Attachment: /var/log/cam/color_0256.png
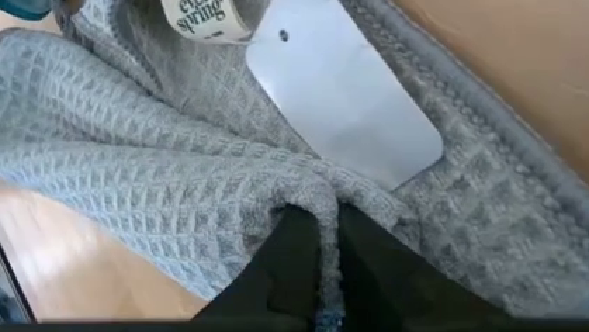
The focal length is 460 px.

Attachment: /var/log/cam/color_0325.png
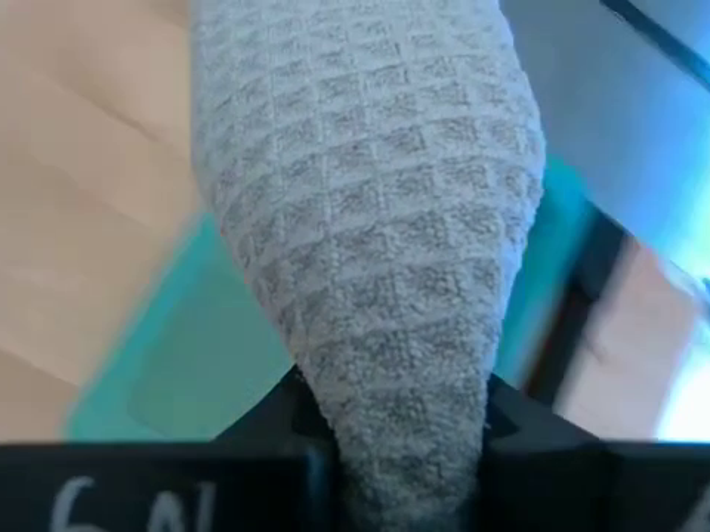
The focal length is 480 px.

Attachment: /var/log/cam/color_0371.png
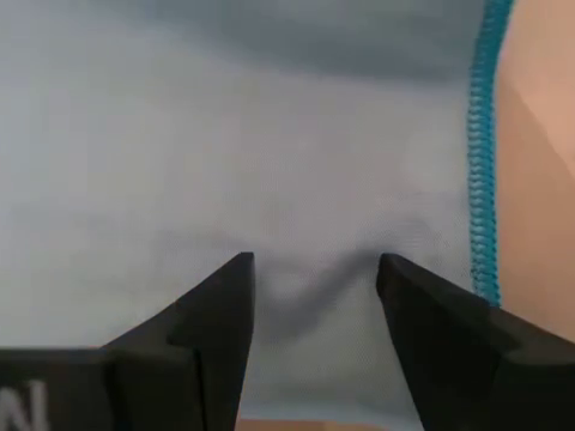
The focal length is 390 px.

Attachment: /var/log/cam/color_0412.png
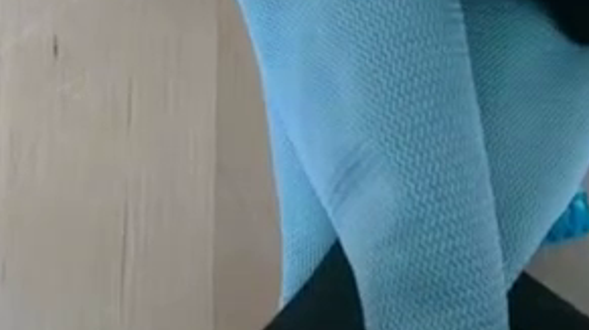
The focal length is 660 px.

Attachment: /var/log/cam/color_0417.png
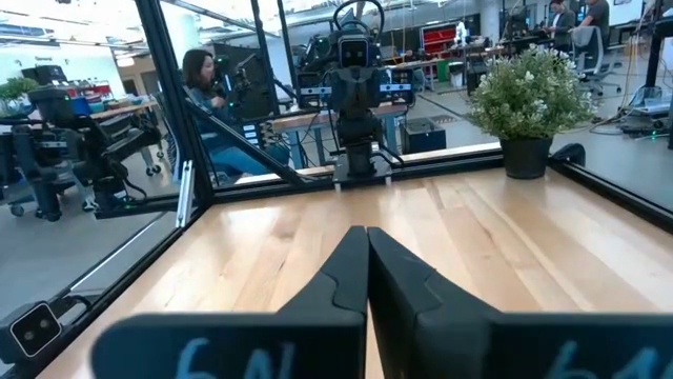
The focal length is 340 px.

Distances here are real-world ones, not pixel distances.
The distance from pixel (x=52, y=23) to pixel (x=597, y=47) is 269.4 in.
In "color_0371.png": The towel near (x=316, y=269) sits 4.6 in from the camera.
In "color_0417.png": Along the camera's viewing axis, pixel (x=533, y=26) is 180.3 in out.
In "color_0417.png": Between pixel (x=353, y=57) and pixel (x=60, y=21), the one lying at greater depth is pixel (x=60, y=21).
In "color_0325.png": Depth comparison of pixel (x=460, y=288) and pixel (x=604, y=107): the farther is pixel (x=604, y=107).
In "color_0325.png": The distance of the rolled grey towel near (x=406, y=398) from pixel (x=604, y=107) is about 16.8 in.
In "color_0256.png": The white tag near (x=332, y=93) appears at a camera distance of 4.3 in.
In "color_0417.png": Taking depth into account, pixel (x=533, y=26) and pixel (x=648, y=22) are 48.3 in apart.
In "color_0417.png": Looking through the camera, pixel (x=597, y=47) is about 167.8 in away.
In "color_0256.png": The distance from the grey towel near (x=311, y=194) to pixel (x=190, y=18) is 2.6 in.
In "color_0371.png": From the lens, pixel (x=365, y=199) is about 4.7 in away.
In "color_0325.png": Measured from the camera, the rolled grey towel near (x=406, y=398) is 2.5 in away.
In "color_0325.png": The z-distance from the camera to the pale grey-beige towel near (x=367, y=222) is 2.7 in.
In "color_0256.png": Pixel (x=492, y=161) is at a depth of 3.4 in.
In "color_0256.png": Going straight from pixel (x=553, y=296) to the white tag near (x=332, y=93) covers 2.4 in.
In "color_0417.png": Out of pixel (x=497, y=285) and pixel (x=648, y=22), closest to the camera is pixel (x=497, y=285).
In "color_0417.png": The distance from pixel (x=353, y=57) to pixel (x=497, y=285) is 16.5 in.
